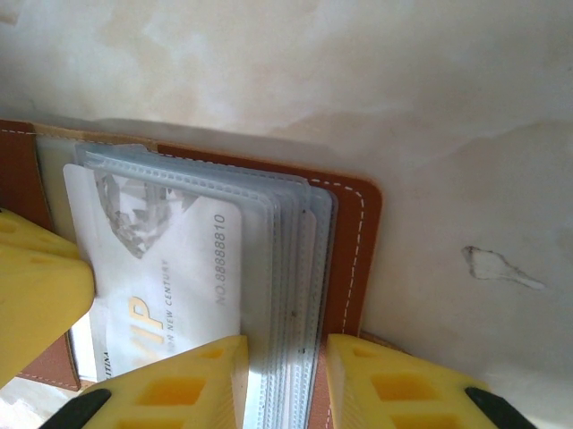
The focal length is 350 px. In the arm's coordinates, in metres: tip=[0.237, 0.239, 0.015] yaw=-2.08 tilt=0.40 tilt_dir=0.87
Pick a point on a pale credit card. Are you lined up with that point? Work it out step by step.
Pale credit card: pixel (159, 246)
Where the gripper would land: (289, 351)
Gap right in the image: about -0.033 m
Gap up in the image: about 0.028 m
Image right, in the arm's axes = (cos(yaw), sin(yaw)) = (cos(-2.08), sin(-2.08)) = (-0.487, -0.873)
Image up, in the arm's axes = (-sin(yaw), cos(yaw)) = (0.873, -0.487)
Move = gap right * image right + gap up * image up = -0.033 * (-0.487, -0.873) + 0.028 * (0.873, -0.487) = (0.041, 0.015) m
New position = tip + move = (0.237, 0.239) + (0.041, 0.015) = (0.278, 0.254) m
Distance to move = sqrt(0.041^2 + 0.015^2) = 0.044 m
Lined up (within 0.02 m)? 0.044 >= 0.02, so no
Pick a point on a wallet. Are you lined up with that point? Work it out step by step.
Wallet: pixel (29, 164)
Where the gripper would land: (289, 351)
Gap right in the image: about -0.083 m
Gap up in the image: about 0.044 m
Image right, in the arm's axes = (cos(yaw), sin(yaw)) = (cos(-2.08), sin(-2.08)) = (-0.487, -0.873)
Image up, in the arm's axes = (-sin(yaw), cos(yaw)) = (0.873, -0.487)
Move = gap right * image right + gap up * image up = -0.083 * (-0.487, -0.873) + 0.044 * (0.873, -0.487) = (0.079, 0.051) m
New position = tip + move = (0.237, 0.239) + (0.079, 0.051) = (0.316, 0.290) m
Distance to move = sqrt(0.079^2 + 0.051^2) = 0.094 m
Lined up (within 0.02 m)? 0.094 >= 0.02, so no
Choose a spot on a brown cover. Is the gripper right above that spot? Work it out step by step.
Brown cover: pixel (359, 197)
Where the gripper would land: (289, 351)
Gap right in the image: about 0.015 m
Gap up in the image: about 0.044 m
Image right, in the arm's axes = (cos(yaw), sin(yaw)) = (cos(-2.08), sin(-2.08)) = (-0.487, -0.873)
Image up, in the arm's axes = (-sin(yaw), cos(yaw)) = (0.873, -0.487)
Move = gap right * image right + gap up * image up = 0.015 * (-0.487, -0.873) + 0.044 * (0.873, -0.487) = (0.031, -0.035) m
New position = tip + move = (0.237, 0.239) + (0.031, -0.035) = (0.268, 0.204) m
Distance to move = sqrt(0.031^2 + (-0.035)^2) = 0.047 m
Lined up (within 0.02 m)? 0.047 >= 0.02, so no
